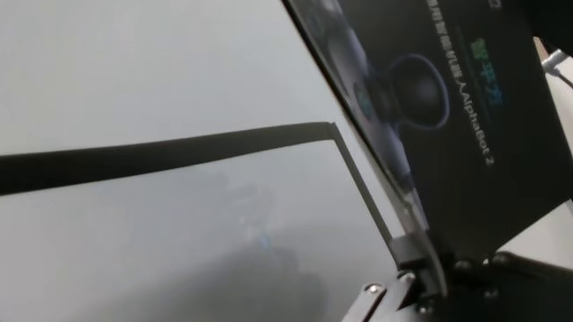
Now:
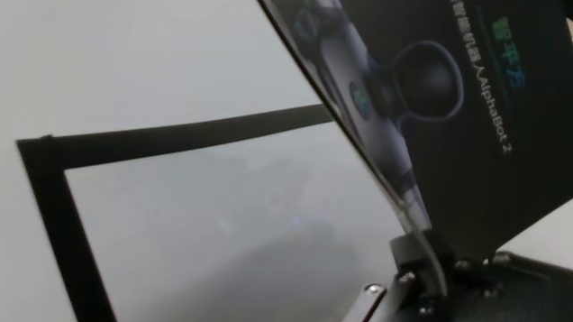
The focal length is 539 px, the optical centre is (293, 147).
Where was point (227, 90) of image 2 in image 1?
[174, 108]
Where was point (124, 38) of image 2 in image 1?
[48, 42]
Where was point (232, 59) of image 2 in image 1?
[180, 73]
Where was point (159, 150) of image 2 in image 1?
[89, 176]
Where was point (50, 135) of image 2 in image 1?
out of view
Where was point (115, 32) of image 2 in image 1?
[36, 35]
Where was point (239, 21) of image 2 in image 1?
[188, 30]
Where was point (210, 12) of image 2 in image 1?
[154, 18]
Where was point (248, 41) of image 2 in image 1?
[198, 53]
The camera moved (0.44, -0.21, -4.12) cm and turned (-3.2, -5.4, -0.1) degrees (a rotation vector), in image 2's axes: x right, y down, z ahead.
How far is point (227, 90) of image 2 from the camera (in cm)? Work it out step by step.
Same point in image 1: (174, 108)
Lens distortion: small
Without the rotation = (174, 108) rotated by (3.2, 5.4, 0.1) degrees = (226, 78)
Disparity in y = 78 - 90 = -12 px
Pixels from centre = 78 - 147 = -69 px
Depth = (focal length * move down - pixels from centre * move ahead) / disparity = (539 * (-0.21) - (-69) * (-4.12)) / (-12) = (-113.19 - 284.28) / (-12) = -397.47 / (-12) = 33.1 cm
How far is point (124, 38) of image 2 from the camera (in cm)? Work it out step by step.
Same point in image 1: (48, 42)
Lens distortion: small
Without the rotation = (48, 42) rotated by (3.2, 5.4, 0.1) degrees = (105, 15)
Disparity in y = 15 - 38 = -23 px
Pixels from centre = 15 - 147 = -132 px
Depth = (focal length * move down - pixels from centre * move ahead) / disparity = (539 * (-0.21) - (-132) * (-4.12)) / (-23) = (-113.19 - 543.84) / (-23) = -657.03 / (-23) = 28.6 cm
